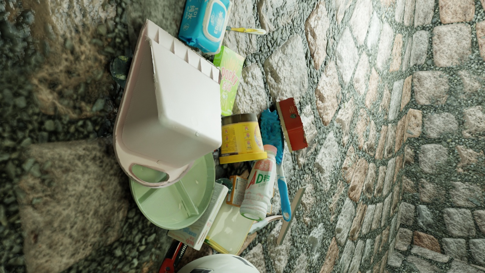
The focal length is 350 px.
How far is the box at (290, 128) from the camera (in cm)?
103.0
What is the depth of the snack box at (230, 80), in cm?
84.9
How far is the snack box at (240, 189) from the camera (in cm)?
93.4
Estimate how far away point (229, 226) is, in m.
0.89
